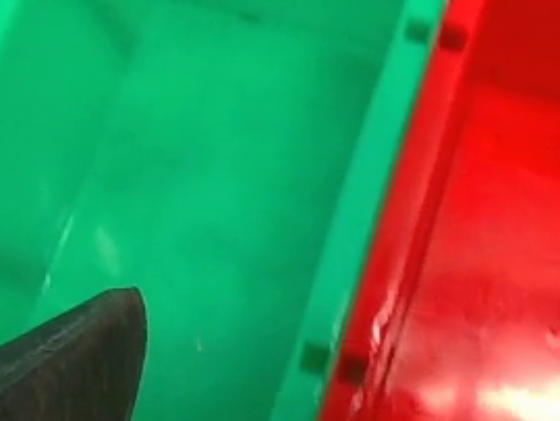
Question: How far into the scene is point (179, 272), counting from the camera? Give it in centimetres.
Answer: It's roughly 28.4 cm from the lens.

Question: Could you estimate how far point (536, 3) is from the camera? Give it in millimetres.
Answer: Maybe 224 mm.

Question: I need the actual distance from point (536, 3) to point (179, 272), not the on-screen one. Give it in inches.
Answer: It comes to 5.8 in.

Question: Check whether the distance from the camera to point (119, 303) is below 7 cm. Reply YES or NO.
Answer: NO

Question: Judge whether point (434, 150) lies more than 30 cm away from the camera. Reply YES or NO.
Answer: NO

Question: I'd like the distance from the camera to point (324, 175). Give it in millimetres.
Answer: The camera is 286 mm from point (324, 175).

